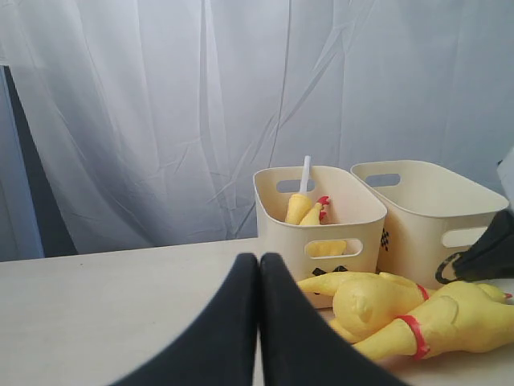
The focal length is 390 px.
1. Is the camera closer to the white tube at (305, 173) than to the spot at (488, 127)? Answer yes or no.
yes
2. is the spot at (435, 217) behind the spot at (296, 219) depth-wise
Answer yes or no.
no
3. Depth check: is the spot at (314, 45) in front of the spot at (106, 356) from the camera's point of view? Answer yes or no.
no
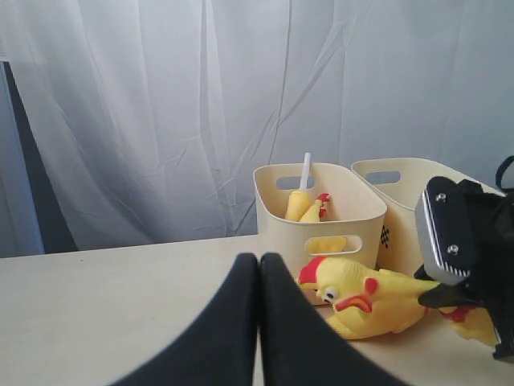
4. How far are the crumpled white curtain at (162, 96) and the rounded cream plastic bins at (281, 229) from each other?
43.1 cm
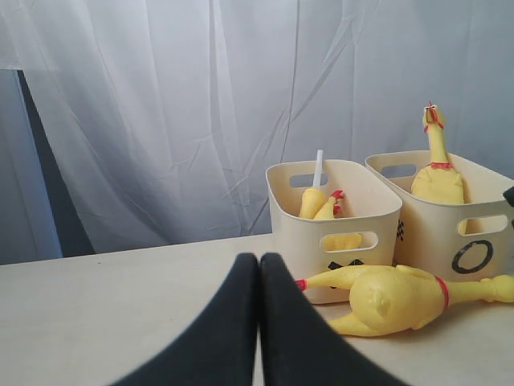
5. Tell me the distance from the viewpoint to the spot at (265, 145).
87.3 cm
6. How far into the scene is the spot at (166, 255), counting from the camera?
73.0 cm
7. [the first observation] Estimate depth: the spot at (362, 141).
91.3 cm
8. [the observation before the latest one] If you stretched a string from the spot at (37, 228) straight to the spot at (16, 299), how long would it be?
47.4 cm
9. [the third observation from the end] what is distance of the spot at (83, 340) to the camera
53.0 cm
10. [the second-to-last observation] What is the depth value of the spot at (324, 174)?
76.1 cm
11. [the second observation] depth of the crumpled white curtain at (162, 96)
81.7 cm
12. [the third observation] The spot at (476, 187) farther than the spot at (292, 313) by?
61.2 cm
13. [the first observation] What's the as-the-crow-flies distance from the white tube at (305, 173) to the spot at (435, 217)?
26.0 cm
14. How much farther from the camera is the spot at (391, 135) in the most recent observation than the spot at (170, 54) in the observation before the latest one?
12.7 cm
